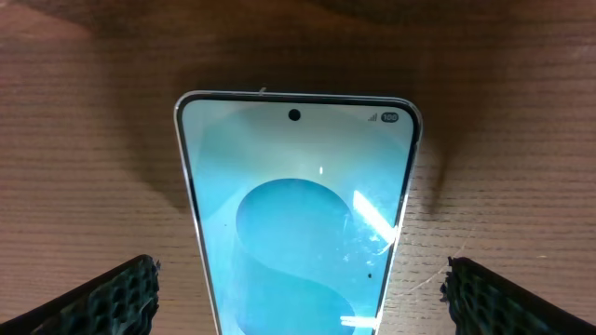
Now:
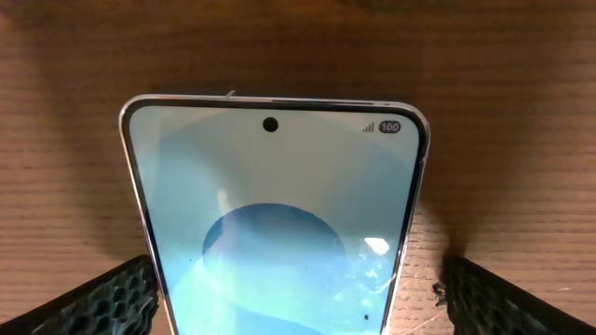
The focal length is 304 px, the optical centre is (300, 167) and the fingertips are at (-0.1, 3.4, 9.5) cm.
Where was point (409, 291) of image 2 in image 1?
[407, 257]
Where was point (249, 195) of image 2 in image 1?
[275, 171]
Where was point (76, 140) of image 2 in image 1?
[136, 127]
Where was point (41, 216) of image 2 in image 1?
[104, 188]
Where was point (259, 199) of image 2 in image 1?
[283, 175]
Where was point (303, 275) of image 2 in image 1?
[316, 238]
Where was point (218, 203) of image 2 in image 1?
[250, 178]
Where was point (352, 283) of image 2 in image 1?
[358, 246]
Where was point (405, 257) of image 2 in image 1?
[403, 226]
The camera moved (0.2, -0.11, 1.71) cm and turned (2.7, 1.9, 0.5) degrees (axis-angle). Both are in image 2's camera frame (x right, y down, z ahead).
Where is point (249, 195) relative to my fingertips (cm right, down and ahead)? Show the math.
Same point in image 1: (275, 171)
Lens distortion: small
Without the rotation = (275, 171) rotated by (-2.7, -1.9, -0.5) degrees = (265, 186)
Disparity in x = 265 - 249 = 16 px
Pixels from centre = 265 - 300 = -35 px
Depth = (focal length * move right - pixels from centre * move ahead) / disparity = (304 * 0.2 - (-35) * 1.71) / 16 = (60.8 - (-59.85)) / 16 = 120.65 / 16 = 7.5 cm
Right of the camera = (x - centre x) * depth / focal length = (249 - 300) * 7.5 / 304 = -1.3 cm
Down from the camera = (y - centre y) * depth / focal length = (195 - 167) * 7.5 / 304 = 0.7 cm
From the fingertips = (right, down, depth) - fingertips = (-1.3, 0.7, 7.5) - (-0.1, 3.4, 9.5) = (-1.2, -2.7, -2.0) cm
Between the fingers? no
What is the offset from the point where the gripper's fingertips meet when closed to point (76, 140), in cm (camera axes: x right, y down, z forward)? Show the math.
Same point in image 1: (136, 127)
Lens distortion: small
Without the rotation = (136, 127) rotated by (-2.7, -1.9, -0.5) degrees = (123, 142)
Disparity in x = 123 - 76 = 47 px
Pixels from centre = 123 - 300 = -177 px
Depth = (focal length * move right - pixels from centre * move ahead) / disparity = (304 * 0.2 - (-177) * 1.71) / 47 = (60.8 - (-302.67)) / 47 = 363.47 / 47 = 7.7 cm
Right of the camera = (x - centre x) * depth / focal length = (76 - 300) * 7.7 / 304 = -5.7 cm
Down from the camera = (y - centre y) * depth / focal length = (140 - 167) * 7.7 / 304 = -0.7 cm
From the fingertips = (right, down, depth) - fingertips = (-5.7, -0.7, 7.7) - (-0.1, 3.4, 9.5) = (-5.6, -4.1, -1.8) cm
Between the fingers? no
